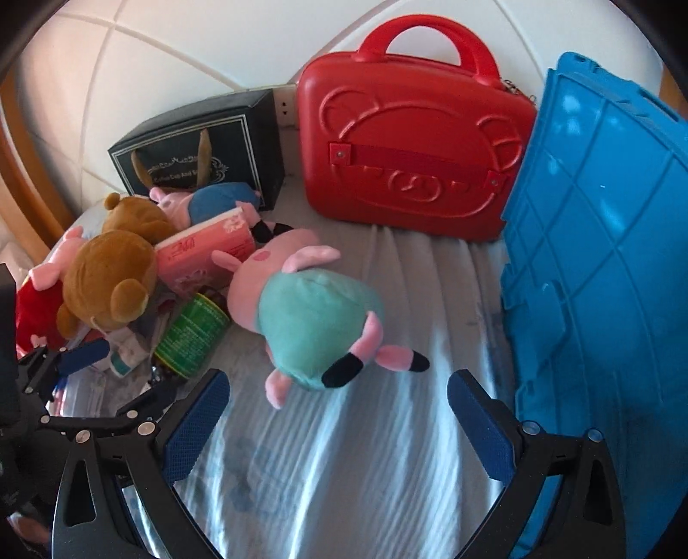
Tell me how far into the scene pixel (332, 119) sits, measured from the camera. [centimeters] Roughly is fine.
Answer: 23cm
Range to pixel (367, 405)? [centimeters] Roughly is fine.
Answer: 23cm
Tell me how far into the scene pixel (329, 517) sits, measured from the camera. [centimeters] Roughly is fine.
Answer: 17cm
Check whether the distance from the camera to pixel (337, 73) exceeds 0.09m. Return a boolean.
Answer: true
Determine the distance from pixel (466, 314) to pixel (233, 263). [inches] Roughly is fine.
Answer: 10in
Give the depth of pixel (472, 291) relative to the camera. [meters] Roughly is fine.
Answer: 0.29m
